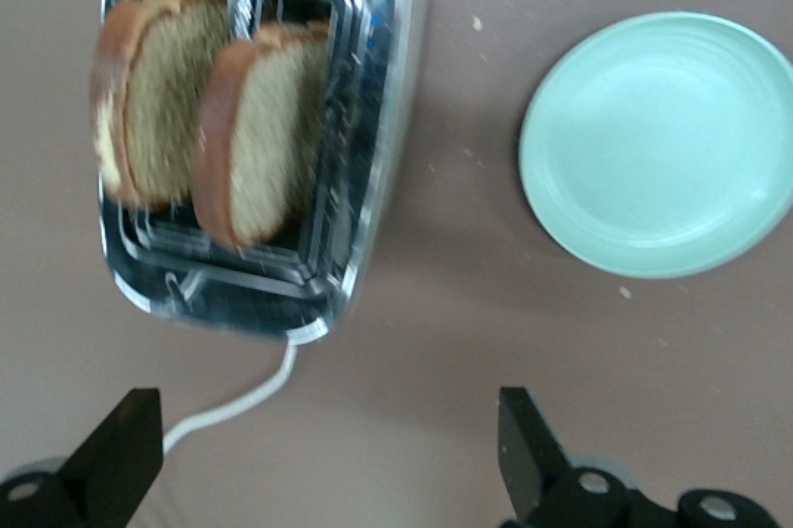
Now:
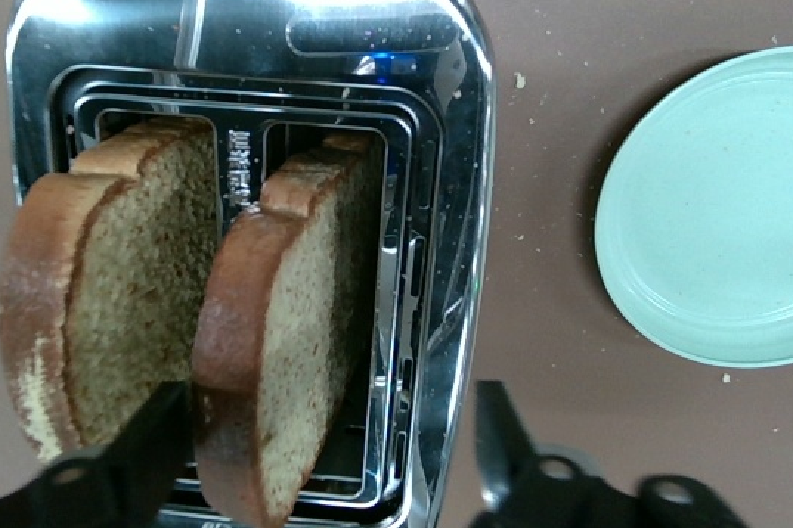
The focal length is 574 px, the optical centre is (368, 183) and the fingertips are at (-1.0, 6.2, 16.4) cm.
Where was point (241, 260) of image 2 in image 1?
[233, 56]
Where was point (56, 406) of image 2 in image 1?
[116, 133]
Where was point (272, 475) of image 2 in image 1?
[236, 201]
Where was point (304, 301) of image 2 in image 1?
[272, 102]
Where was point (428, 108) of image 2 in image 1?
out of view
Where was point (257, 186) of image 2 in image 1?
[253, 32]
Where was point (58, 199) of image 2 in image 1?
[130, 12]
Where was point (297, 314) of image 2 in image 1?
[265, 106]
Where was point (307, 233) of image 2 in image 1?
[278, 58]
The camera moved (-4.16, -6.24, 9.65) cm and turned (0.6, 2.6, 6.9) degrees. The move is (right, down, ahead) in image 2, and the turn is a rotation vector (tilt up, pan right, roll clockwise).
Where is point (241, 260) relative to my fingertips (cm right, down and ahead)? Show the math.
Match in image 1: (233, 56)
Lens distortion: small
Corrected for the turn = (233, 56) rotated by (-0.6, -2.6, -6.9) degrees = (191, 80)
Disparity in y = 80 − 260 = -180 px
Pixels from centre = 80 − 183 = -103 px
Depth = (focal length × move down − pixels from centre × move ahead) / disparity = (574 × (-6.24) − (-103) × 9.65) / (-180) = (-3581.76 − (-993.95)) / (-180) = -2587.81 / (-180) = 14.4 cm
Right of the camera = (x − centre x) × depth / focal length = (241 − 368) × 14.4 / 574 = -3.2 cm
Down from the camera = (y − centre y) × depth / focal length = (260 − 183) × 14.4 / 574 = 1.9 cm
From the fingertips = (right, down, depth) − fingertips = (-3.2, 1.9, 14.4) − (-1.0, 6.2, 16.4) = (-2.2, -4.3, -2.0) cm
Between the fingers? no
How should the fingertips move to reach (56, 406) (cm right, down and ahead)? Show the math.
Match in image 1: (116, 133)
Lens distortion: small
Corrected for the turn = (116, 133) rotated by (-0.6, -2.6, -6.9) degrees = (81, 171)
Disparity in y = 171 − 406 = -235 px
Pixels from centre = 171 − 183 = -12 px
Depth = (focal length × move down − pixels from centre × move ahead) / disparity = (574 × (-6.24) − (-12) × 9.65) / (-235) = (-3581.76 − (-115.8)) / (-235) = -3465.96 / (-235) = 14.7 cm
Right of the camera = (x − centre x) × depth / focal length = (56 − 368) × 14.7 / 574 = -8.0 cm
Down from the camera = (y − centre y) × depth / focal length = (406 − 183) × 14.7 / 574 = 5.7 cm
From the fingertips = (right, down, depth) − fingertips = (-8.0, 5.7, 14.7) − (-1.0, 6.2, 16.4) = (-7.0, -0.5, -1.7) cm
Between the fingers? no
